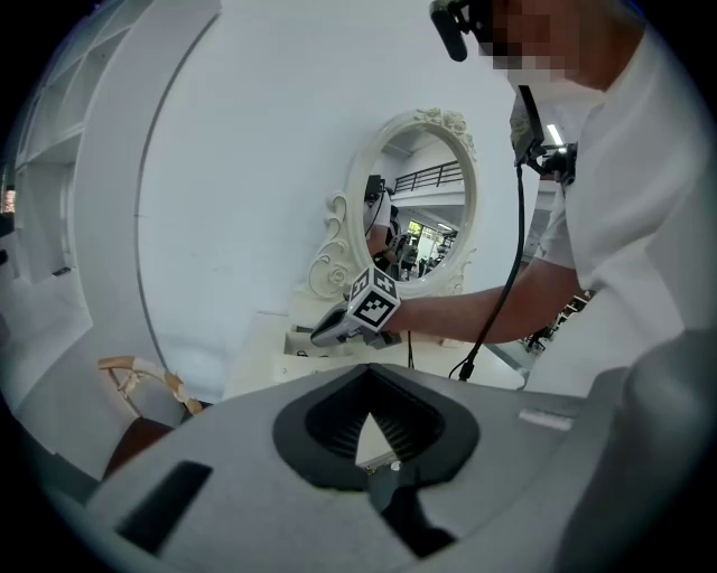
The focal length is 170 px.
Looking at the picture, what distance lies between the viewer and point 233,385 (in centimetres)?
27.4

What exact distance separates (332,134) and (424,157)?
36.3cm

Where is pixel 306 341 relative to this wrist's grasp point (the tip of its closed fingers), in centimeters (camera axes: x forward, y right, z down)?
(32.8, -16.3, 10.2)

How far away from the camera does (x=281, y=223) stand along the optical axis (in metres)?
0.470

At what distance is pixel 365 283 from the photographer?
27.7 centimetres

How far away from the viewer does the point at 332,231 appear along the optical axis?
468mm

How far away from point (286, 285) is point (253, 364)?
0.273 meters

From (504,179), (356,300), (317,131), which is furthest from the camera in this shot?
(504,179)

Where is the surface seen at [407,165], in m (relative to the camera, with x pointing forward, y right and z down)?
(0.540, 0.164, -0.450)

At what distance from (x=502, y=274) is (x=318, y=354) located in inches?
44.80

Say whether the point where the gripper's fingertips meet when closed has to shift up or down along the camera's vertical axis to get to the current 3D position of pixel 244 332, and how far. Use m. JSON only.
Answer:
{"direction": "down", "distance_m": 0.130}

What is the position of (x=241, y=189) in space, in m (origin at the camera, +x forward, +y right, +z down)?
(0.403, -0.364, -0.289)

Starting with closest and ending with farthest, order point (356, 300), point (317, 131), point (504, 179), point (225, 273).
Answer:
point (356, 300) → point (317, 131) → point (225, 273) → point (504, 179)

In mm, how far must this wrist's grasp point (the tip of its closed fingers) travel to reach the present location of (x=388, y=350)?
522

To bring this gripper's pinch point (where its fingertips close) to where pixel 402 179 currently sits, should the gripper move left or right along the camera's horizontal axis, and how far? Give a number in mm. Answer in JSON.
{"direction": "right", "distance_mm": 140}

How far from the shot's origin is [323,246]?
0.473 metres

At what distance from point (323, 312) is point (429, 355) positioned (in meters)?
0.461

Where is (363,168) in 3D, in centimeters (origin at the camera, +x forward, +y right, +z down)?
(41.6, 0.2, -32.8)

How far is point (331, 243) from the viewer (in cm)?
47.5

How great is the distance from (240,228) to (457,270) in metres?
0.868

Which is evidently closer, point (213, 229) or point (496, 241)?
point (213, 229)

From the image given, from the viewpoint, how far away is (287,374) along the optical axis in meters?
0.318

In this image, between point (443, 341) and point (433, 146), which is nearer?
point (433, 146)

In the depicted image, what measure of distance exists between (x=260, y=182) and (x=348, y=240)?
32.3cm

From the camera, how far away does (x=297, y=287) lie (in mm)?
514

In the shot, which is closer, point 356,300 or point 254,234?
point 356,300

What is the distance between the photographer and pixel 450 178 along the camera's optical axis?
0.611 meters
